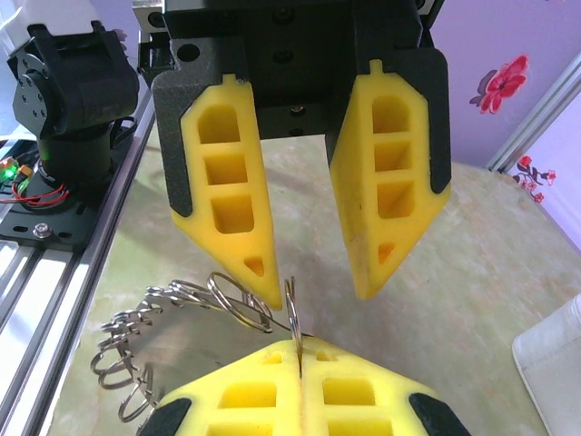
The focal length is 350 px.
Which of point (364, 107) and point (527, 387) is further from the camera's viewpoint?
point (527, 387)

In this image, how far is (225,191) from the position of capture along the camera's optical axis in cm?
9.5

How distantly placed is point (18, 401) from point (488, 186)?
0.73 m

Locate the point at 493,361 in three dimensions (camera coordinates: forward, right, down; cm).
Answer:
(37.4, 21.4, 15.3)

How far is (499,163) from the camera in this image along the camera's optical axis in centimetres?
80.2

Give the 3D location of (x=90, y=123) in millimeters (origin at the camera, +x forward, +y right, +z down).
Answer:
(297, -172, -80)

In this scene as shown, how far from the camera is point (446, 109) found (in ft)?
0.33

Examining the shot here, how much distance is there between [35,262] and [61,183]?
85mm

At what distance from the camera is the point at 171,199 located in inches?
3.70

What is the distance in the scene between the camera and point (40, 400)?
234mm

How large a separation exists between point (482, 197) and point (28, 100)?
661 millimetres

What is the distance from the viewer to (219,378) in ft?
0.23

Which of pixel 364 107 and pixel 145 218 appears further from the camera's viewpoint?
pixel 145 218

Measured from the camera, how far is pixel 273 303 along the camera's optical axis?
0.327 ft

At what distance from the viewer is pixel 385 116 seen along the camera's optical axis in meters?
0.10

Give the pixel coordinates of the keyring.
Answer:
(290,310)

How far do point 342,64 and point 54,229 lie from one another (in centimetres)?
31.3

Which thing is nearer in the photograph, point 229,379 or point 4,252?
point 229,379
